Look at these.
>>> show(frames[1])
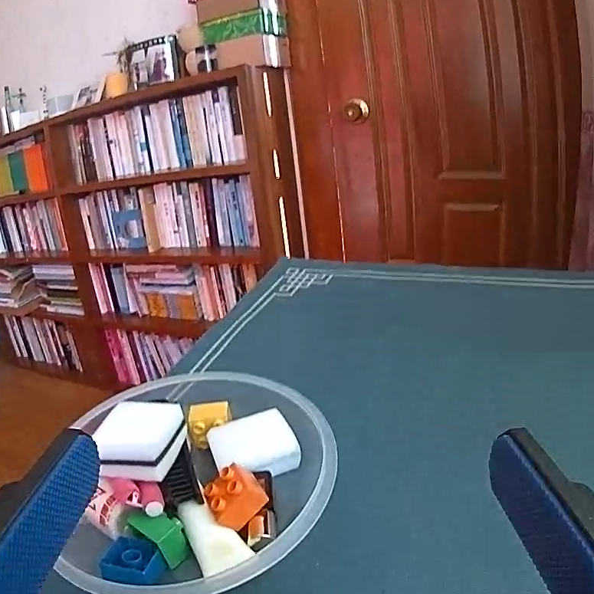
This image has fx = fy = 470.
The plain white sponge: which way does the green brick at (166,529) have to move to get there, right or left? right
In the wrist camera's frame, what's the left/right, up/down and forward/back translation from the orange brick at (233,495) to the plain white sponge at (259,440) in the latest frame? right: 0.5 inches, up: 0.8 inches and forward: 2.1 inches
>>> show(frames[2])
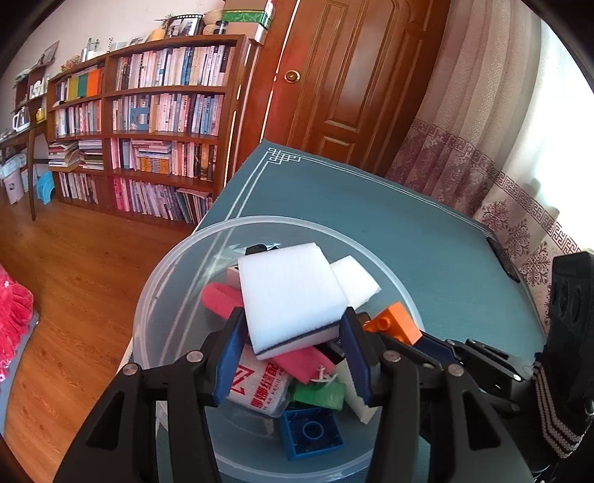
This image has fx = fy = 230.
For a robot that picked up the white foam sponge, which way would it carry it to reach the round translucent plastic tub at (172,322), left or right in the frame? left
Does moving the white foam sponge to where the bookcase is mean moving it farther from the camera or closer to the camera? farther
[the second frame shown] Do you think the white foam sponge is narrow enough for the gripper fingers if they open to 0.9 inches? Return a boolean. false
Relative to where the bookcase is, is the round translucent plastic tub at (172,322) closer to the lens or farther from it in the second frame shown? closer
